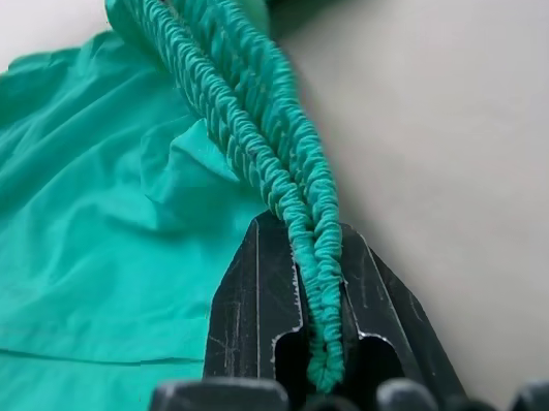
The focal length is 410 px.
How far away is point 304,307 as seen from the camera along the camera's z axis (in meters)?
0.06

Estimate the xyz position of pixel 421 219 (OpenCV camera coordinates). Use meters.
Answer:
(0.052, 0.005, 0.145)

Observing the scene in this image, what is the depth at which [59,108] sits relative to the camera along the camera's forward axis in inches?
9.35

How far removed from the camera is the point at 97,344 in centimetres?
14.5

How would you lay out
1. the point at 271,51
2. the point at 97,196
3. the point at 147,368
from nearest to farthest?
1. the point at 271,51
2. the point at 147,368
3. the point at 97,196

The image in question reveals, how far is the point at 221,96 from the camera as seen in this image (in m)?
0.08

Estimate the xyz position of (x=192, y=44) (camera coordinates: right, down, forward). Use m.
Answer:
(-0.018, -0.036, 0.090)

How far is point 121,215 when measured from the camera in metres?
0.18

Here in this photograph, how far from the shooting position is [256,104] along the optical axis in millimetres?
84

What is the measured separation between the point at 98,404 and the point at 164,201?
7.3 centimetres

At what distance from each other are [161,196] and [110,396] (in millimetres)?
72

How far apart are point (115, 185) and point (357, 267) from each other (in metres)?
0.16

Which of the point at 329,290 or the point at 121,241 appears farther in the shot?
the point at 121,241

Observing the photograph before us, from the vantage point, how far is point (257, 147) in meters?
0.08

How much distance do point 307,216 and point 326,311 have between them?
0.02 metres

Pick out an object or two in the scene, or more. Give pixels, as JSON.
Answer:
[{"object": "elastic band", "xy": [300, 204]}]

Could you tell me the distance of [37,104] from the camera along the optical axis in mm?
259

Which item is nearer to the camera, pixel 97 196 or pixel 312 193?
pixel 312 193
